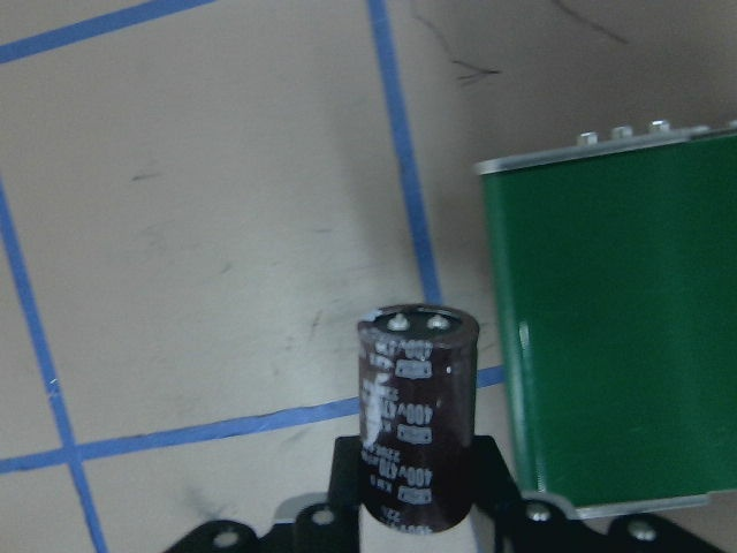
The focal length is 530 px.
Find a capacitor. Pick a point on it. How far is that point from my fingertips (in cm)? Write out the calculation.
Where the fingertips would meet: at (412, 469), depth ≈ 16.0 cm
Capacitor: at (418, 348), depth ≈ 12.5 cm
Forward = object depth - fingertip depth = 12.5 - 16.0 = -3.5 cm
Right of the fingertips ≈ -0.1 cm
Down from the fingertips ≈ -4.1 cm
Straight-line distance = sqrt(forward^2 + right^2 + down^2) = sqrt((-3.5)^2 + (-0.1)^2 + (-4.1)^2) = 5.4 cm
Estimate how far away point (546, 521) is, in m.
0.109
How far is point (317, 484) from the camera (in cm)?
32.3
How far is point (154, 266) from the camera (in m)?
0.314
